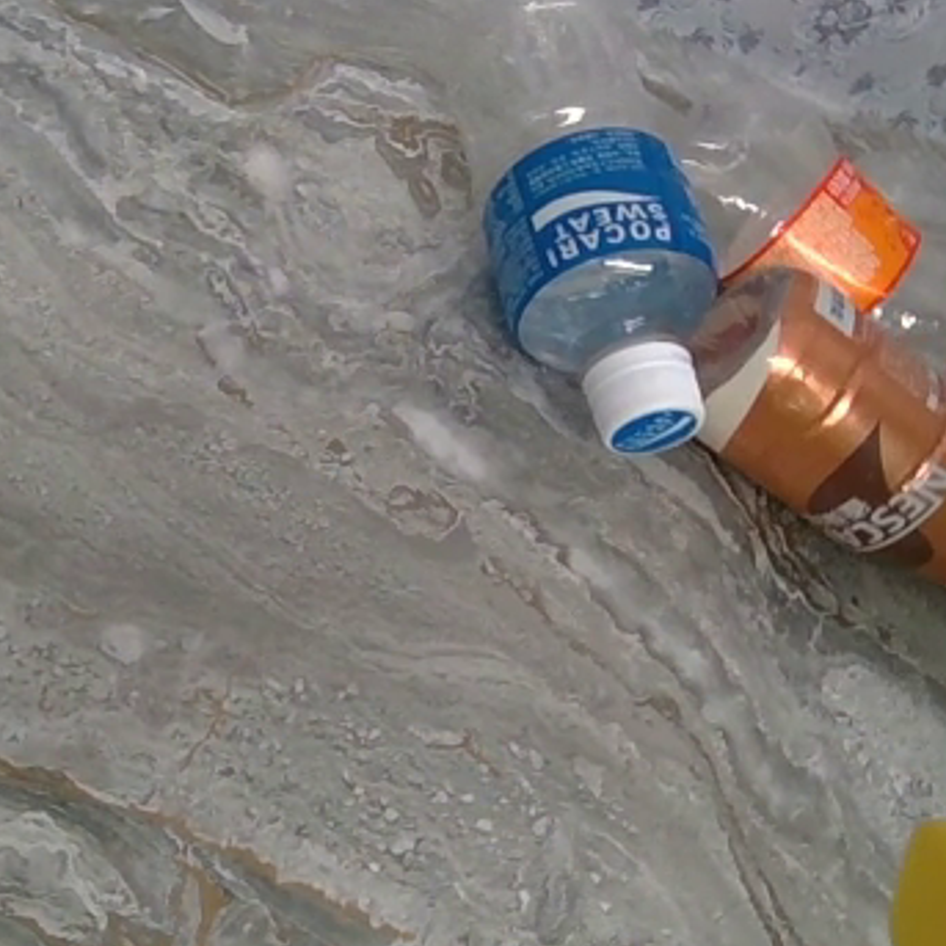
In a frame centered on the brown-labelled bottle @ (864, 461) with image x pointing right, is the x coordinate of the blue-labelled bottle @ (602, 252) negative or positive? Negative
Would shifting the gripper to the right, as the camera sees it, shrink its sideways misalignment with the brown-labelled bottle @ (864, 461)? Yes
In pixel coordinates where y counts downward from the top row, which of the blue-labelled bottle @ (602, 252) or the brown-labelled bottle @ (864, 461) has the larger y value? The brown-labelled bottle
